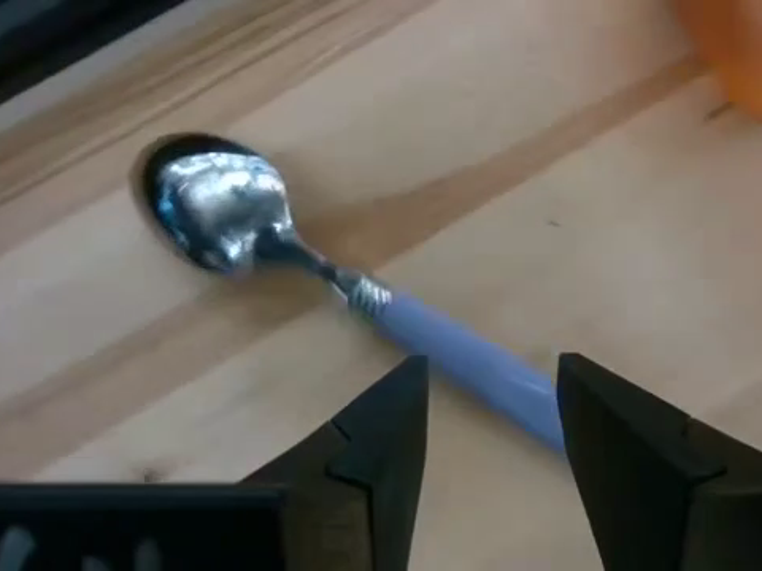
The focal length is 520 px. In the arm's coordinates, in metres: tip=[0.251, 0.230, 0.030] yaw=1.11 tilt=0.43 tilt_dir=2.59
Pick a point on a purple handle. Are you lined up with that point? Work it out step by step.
Purple handle: pixel (450, 349)
Going straight down, the gripper lands at: (484, 368)
Offset right in the image ≈ -0.009 m
Offset up in the image ≈ 0.005 m
Image right, in the arm's axes = (cos(yaw), sin(yaw)) = (cos(1.11), sin(1.11)) = (0.445, 0.896)
Image up, in the arm's axes = (-sin(yaw), cos(yaw)) = (-0.896, 0.445)
Move = offset right · image right + offset up · image up = -0.009 · (0.445, 0.896) + 0.005 · (-0.896, 0.445) = (-0.008, -0.006) m
New position = tip + move = (0.251, 0.230) + (-0.008, -0.006) = (0.243, 0.224) m
Length of the move = √((-0.008)² + (-0.006)²) = 0.010 m
Lined up (within 0.02 m)? 0.010 < 0.02, so yes
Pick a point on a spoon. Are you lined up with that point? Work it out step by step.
Spoon: pixel (219, 197)
Going straight down, the gripper lands at: (484, 368)
Offset right in the image ≈ -0.071 m
Offset up in the image ≈ 0.045 m
Image right, in the arm's axes = (cos(yaw), sin(yaw)) = (cos(1.11), sin(1.11)) = (0.445, 0.896)
Image up, in the arm's axes = (-sin(yaw), cos(yaw)) = (-0.896, 0.445)
Move = offset right · image right + offset up · image up = -0.071 · (0.445, 0.896) + 0.045 · (-0.896, 0.445) = (-0.072, -0.044) m
New position = tip + move = (0.251, 0.230) + (-0.072, -0.044) = (0.179, 0.186) m
Length of the move = √((-0.072)² + (-0.044)²) = 0.084 m
Lined up (within 0.02 m)? 0.084 ≥ 0.02, so no
